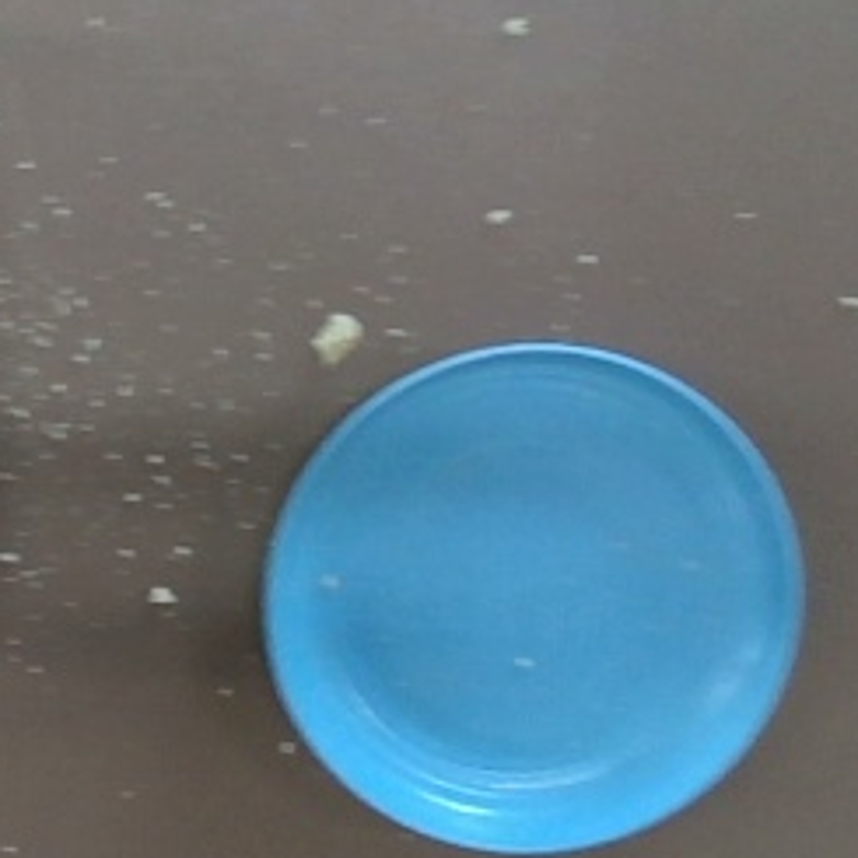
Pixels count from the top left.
- Let's figure out how wide the blue plate at (534, 569) is. [cm] Roughly is fine. Digits only.
= 20
- Say the depth of the blue plate at (534, 569). [cm] Roughly is fine. Digits only.
= 52
